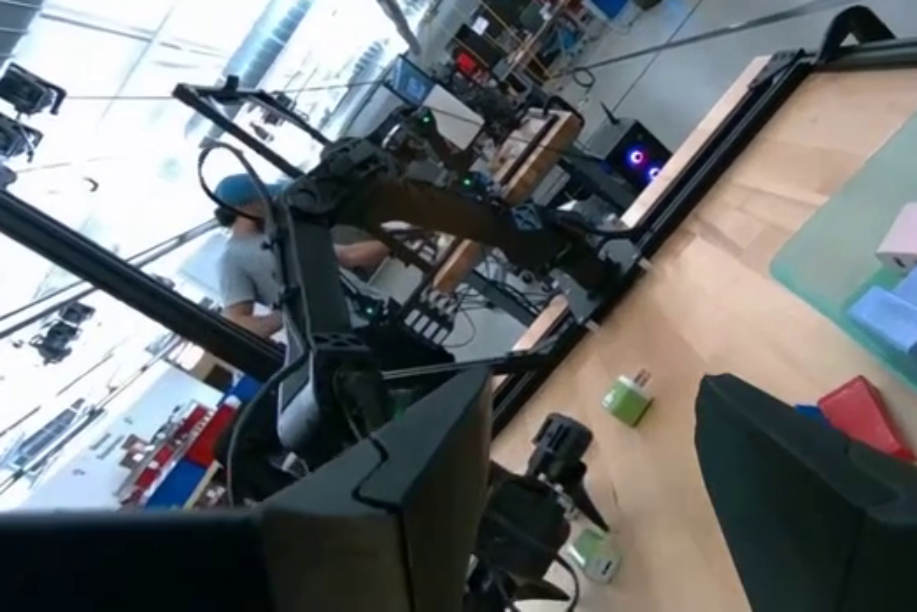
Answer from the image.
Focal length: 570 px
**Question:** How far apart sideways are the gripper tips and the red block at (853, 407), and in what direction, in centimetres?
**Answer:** Right 18.2 centimetres.

